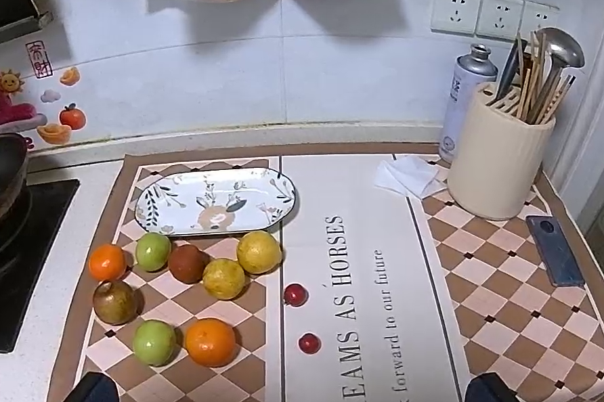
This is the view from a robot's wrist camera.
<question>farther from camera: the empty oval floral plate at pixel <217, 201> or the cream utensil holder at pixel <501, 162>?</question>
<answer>The empty oval floral plate.</answer>
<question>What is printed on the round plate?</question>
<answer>The plate is oval, with a floral and leaf pattern.</answer>
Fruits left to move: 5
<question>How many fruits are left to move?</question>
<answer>5 fruits</answer>
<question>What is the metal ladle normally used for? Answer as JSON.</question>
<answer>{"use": "scooping and serving soup or other liquids"}</answer>
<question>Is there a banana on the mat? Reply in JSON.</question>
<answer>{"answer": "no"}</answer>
